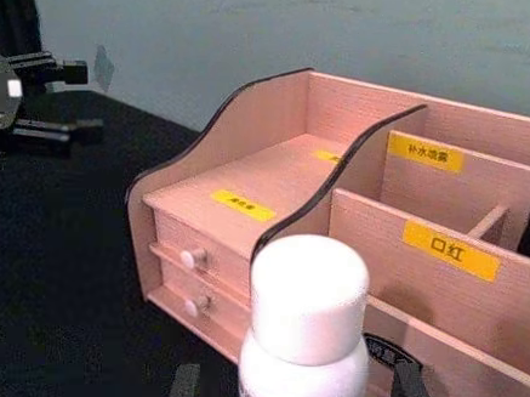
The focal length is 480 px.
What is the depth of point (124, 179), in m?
0.533
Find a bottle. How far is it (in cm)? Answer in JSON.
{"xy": [303, 355], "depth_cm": 14.0}
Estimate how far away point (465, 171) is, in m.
0.282
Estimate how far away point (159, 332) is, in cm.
32.5
